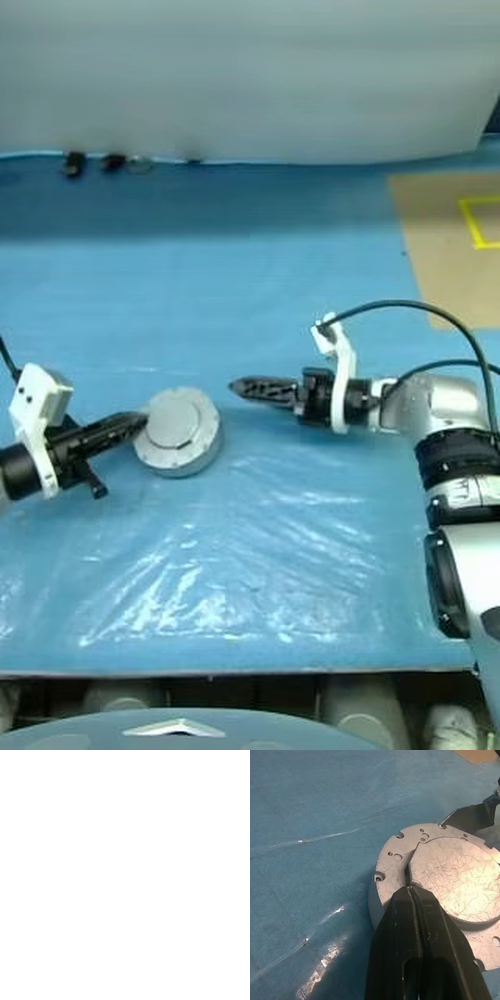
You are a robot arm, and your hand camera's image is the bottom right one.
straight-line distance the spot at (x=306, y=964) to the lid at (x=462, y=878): 9.8 cm.
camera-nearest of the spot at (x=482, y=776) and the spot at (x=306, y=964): The spot at (x=306, y=964).
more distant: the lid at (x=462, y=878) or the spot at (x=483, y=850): The spot at (x=483, y=850).
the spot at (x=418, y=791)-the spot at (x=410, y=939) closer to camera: The spot at (x=410, y=939).
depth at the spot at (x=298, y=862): 14.2 cm.
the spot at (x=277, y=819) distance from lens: 16.1 cm.
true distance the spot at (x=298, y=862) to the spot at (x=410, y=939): 10.5 cm.
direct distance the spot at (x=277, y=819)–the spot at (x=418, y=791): 16.4 cm.
